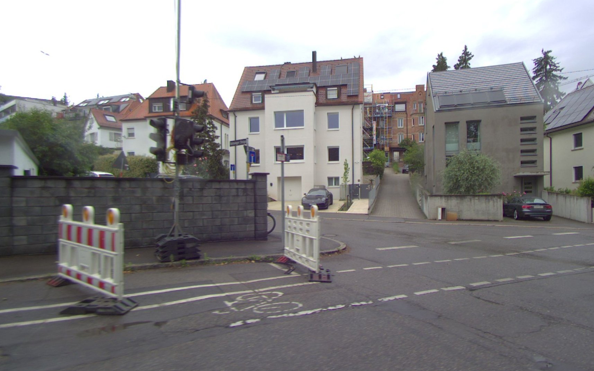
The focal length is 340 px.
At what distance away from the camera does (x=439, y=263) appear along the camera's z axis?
7.39m

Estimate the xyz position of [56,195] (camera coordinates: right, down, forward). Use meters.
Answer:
(-5.44, 0.22, 7.98)

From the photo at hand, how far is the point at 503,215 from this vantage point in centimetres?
2072

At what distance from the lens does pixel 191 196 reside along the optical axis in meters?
9.39

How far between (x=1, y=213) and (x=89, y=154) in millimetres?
9080

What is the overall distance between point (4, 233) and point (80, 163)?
338 inches

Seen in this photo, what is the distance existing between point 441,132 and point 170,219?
967 inches

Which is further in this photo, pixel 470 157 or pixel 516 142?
pixel 516 142

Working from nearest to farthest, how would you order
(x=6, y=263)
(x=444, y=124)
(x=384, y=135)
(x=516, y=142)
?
1. (x=6, y=263)
2. (x=516, y=142)
3. (x=444, y=124)
4. (x=384, y=135)

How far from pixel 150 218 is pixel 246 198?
261cm

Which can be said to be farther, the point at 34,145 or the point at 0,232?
the point at 34,145

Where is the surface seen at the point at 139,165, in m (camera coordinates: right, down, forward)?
(-14.66, -1.74, 32.53)

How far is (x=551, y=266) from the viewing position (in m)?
7.22

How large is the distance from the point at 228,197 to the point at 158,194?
1847 mm

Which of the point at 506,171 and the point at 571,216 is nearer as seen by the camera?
the point at 571,216

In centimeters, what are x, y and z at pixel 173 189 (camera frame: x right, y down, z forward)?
(-275, 9, 775)

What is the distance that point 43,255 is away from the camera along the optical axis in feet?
24.8

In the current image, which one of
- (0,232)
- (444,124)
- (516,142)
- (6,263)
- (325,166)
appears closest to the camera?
(6,263)

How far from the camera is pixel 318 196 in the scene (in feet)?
77.4

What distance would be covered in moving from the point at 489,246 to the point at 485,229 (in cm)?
428

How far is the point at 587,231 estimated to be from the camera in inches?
519

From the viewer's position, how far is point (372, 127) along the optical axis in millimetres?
63736

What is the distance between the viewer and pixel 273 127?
31370mm
